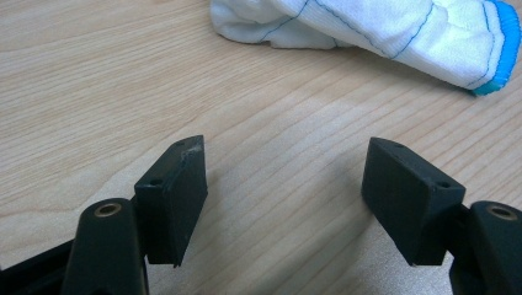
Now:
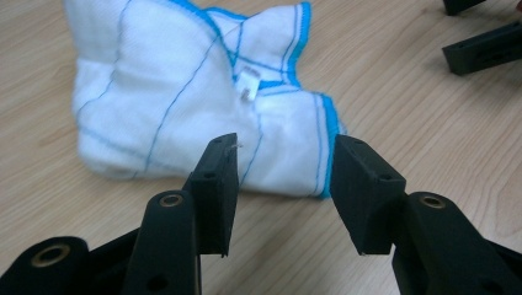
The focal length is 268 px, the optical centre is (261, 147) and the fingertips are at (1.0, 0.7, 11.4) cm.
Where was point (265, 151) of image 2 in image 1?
[432, 26]
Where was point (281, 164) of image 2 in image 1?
[445, 41]
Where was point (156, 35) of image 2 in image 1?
out of view
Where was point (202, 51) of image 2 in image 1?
out of view
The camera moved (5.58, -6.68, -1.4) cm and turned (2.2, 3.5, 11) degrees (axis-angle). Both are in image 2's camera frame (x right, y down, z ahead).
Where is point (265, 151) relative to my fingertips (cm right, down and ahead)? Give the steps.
In image 1: (432, 26)
Lens distortion: small
With the camera's turn undone = (432, 26) rotated by (-2.2, -3.5, -11) degrees = (384, 15)
Disparity in y = 15 - 151 = -136 px
Pixels from centre = 15 - 147 = -132 px
Depth = (focal length * move down - pixels from centre * move ahead) / disparity = (268 * (-6.68) - (-132) * (-1.4)) / (-136) = (-1790.24 - 184.8) / (-136) = -1975.04 / (-136) = 14.5 cm
Right of the camera = (x - centre x) * depth / focal length = (265 - 261) * 14.5 / 268 = 0.2 cm
Down from the camera = (y - centre y) * depth / focal length = (151 - 147) * 14.5 / 268 = 0.2 cm
Offset = (right, down, depth) - fingertips = (0.2, 0.2, 14.5) - (1.0, 0.7, 11.4) = (-0.8, -0.5, 3.1) cm
Would closing now pinch that exact spot? no
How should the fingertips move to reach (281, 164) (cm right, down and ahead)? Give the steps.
In image 1: (445, 41)
Lens distortion: small
With the camera's turn undone = (445, 41) rotated by (-2.2, -3.5, -11) degrees = (398, 26)
Disparity in y = 26 - 164 = -138 px
Pixels from centre = 26 - 147 = -121 px
Depth = (focal length * move down - pixels from centre * move ahead) / disparity = (268 * (-6.68) - (-121) * (-1.4)) / (-138) = (-1790.24 - 169.4) / (-138) = -1959.64 / (-138) = 14.2 cm
Right of the camera = (x - centre x) * depth / focal length = (281 - 261) * 14.2 / 268 = 1.1 cm
Down from the camera = (y - centre y) * depth / focal length = (164 - 147) * 14.2 / 268 = 0.9 cm
Offset = (right, down, depth) - fingertips = (1.1, 0.9, 14.2) - (1.0, 0.7, 11.4) = (0.1, 0.2, 2.8) cm
Would closing now pinch that exact spot? no
